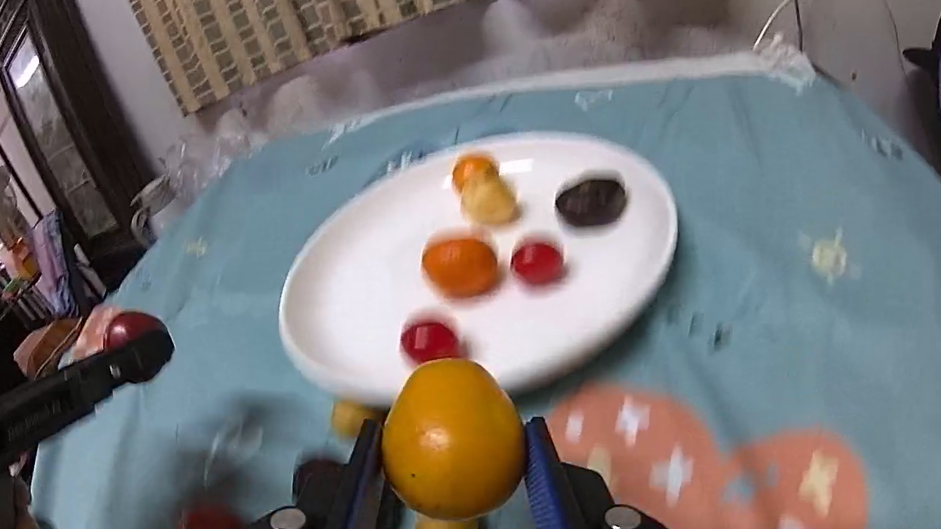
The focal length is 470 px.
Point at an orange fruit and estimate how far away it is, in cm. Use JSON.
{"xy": [453, 437], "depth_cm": 10.4}
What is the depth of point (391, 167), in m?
0.466
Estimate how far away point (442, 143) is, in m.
0.441
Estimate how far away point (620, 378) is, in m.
0.210
